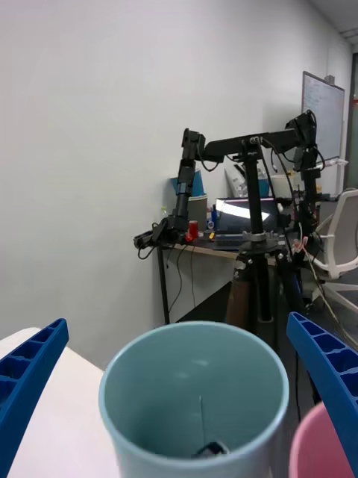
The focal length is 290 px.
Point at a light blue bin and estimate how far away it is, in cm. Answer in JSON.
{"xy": [194, 395], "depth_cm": 34.2}
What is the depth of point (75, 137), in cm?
139.6
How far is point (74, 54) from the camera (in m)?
1.34
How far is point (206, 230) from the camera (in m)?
1.93
